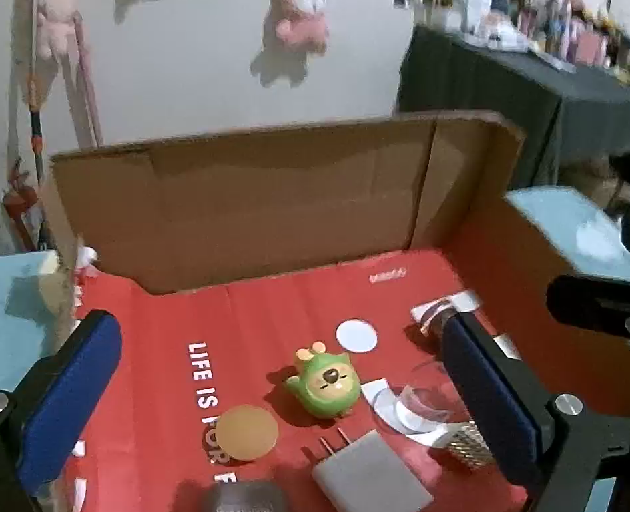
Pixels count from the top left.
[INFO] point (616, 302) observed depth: 11cm.
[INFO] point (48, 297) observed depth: 30cm.
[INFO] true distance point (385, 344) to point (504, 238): 14cm.
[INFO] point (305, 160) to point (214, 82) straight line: 103cm.
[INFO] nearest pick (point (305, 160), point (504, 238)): Point (305, 160).
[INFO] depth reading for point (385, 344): 31cm.
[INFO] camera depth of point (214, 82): 116cm.
